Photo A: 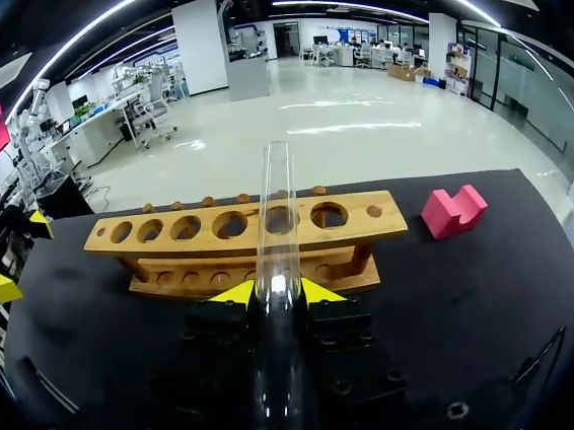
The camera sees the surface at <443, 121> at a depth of 2.39 metres.
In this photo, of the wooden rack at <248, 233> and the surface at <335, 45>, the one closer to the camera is the wooden rack at <248, 233>.
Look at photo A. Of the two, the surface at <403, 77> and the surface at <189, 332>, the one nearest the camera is the surface at <189, 332>.
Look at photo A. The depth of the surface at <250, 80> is 3.02 metres.
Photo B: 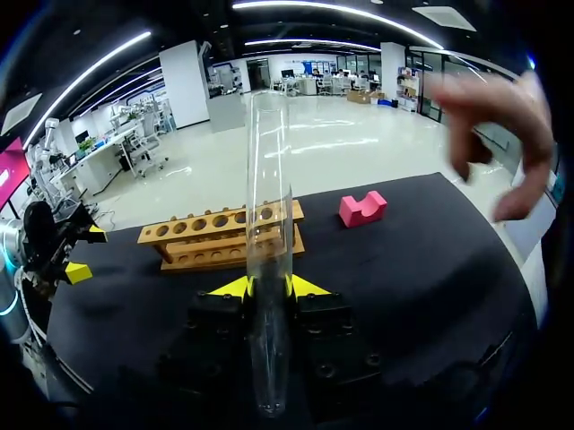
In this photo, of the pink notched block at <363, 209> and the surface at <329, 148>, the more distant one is the surface at <329, 148>.
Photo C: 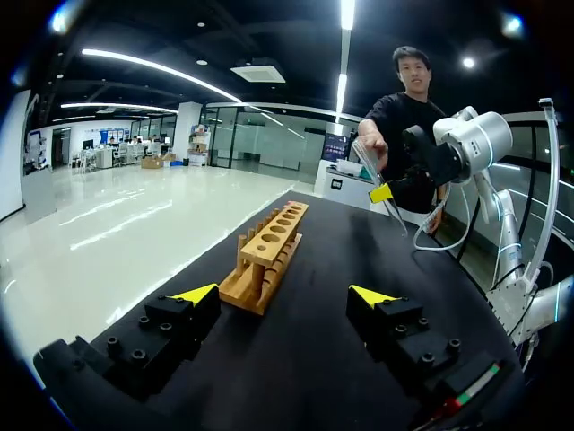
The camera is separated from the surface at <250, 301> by 0.22 metres.
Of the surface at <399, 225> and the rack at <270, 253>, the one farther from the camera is the surface at <399, 225>.
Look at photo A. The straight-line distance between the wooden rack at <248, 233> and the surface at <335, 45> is 6.97 metres.
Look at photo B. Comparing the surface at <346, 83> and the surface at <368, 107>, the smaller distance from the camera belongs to the surface at <368, 107>.
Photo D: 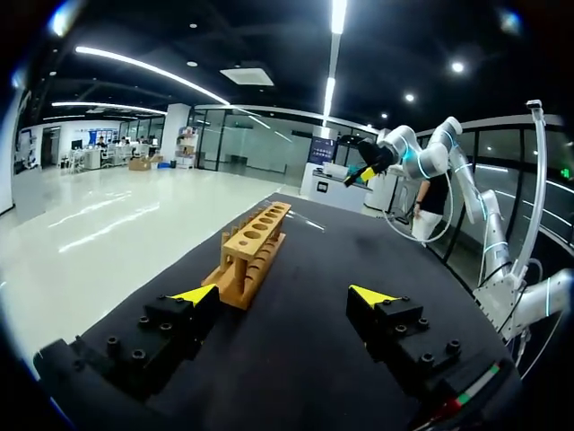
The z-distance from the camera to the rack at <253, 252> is 0.20 metres.
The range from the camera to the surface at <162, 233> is 1.85 metres.
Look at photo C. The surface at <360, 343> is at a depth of 0.18 metres.
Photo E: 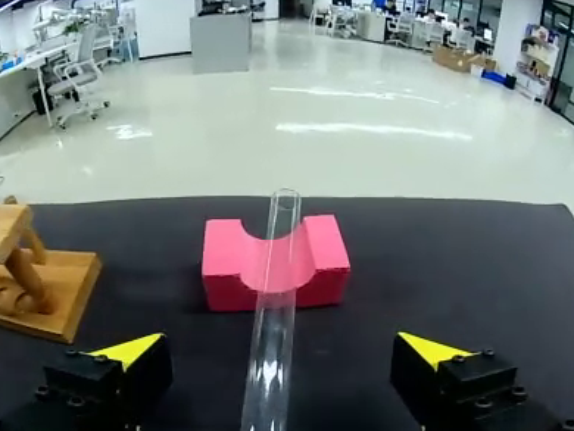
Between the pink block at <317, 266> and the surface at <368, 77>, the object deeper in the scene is the surface at <368, 77>.
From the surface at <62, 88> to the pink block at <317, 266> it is 3.16 metres.
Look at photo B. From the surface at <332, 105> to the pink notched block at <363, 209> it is 5.18 metres.
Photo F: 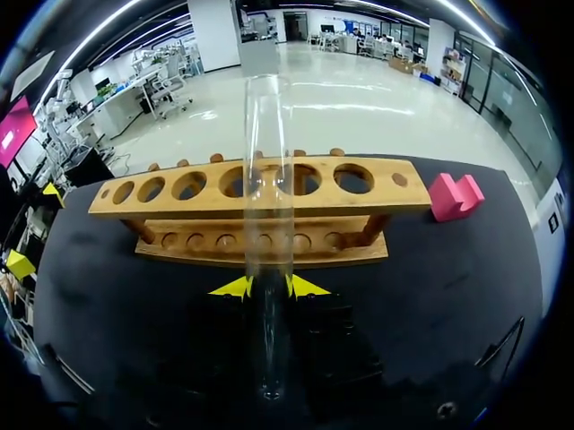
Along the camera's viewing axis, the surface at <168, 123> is 2.14 metres out.
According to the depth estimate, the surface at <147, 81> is 2.01 metres from the camera.
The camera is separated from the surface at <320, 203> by 0.08 metres.
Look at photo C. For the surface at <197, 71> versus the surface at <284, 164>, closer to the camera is the surface at <197, 71>.
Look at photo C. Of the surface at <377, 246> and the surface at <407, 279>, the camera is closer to the surface at <407, 279>.
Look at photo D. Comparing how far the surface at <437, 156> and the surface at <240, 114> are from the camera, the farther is the surface at <240, 114>.
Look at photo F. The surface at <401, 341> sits 0.10 metres from the camera.
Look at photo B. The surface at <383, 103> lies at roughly 4.58 metres from the camera.
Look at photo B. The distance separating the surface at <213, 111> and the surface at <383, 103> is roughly 5.05 metres.
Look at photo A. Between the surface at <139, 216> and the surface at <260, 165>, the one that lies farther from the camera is the surface at <260, 165>.
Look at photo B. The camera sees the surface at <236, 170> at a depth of 2.20 metres.
